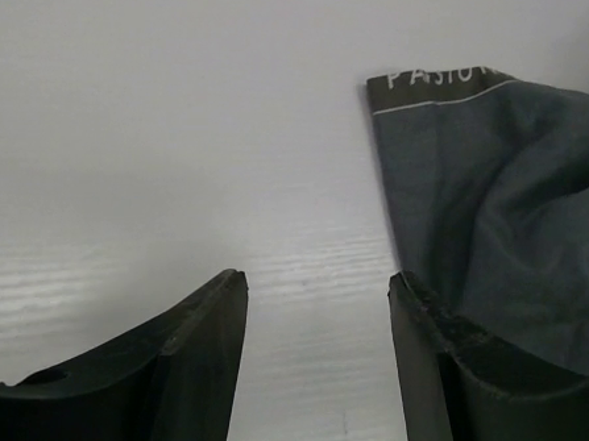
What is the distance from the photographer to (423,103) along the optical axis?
0.273 metres

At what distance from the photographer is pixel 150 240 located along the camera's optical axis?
233 mm

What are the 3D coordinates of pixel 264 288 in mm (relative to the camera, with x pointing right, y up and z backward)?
(-14, -32, -243)

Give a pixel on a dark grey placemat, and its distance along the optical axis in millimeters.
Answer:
(546, 204), 247 millimeters

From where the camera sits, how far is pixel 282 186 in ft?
0.831

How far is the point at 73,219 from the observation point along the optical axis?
0.738 ft

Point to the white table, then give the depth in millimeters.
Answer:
(152, 59), 245 millimeters

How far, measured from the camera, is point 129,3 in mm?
246

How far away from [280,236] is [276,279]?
0.068 feet

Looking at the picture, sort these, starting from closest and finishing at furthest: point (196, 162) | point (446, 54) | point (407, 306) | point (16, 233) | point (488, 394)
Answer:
point (488, 394)
point (407, 306)
point (16, 233)
point (196, 162)
point (446, 54)

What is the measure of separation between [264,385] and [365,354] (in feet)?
0.172

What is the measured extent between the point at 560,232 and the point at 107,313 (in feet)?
0.662

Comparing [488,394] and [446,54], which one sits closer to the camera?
[488,394]

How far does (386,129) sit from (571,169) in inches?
3.87

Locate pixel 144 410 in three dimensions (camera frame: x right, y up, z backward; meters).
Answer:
(-0.021, -0.027, -0.074)

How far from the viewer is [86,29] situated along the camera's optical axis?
0.239 m

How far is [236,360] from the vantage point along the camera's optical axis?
0.138 meters

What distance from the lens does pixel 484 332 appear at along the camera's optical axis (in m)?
0.095

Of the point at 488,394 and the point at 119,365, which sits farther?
the point at 119,365
